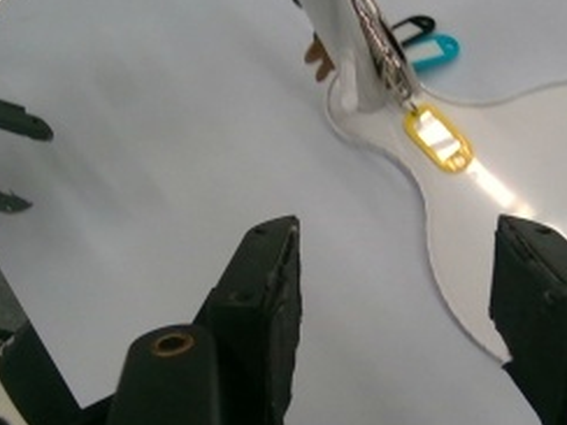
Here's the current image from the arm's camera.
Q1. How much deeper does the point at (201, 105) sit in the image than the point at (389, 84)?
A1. 0.073 meters.

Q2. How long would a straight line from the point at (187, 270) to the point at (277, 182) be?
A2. 0.084 meters.

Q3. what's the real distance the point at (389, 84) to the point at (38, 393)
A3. 0.380 meters.

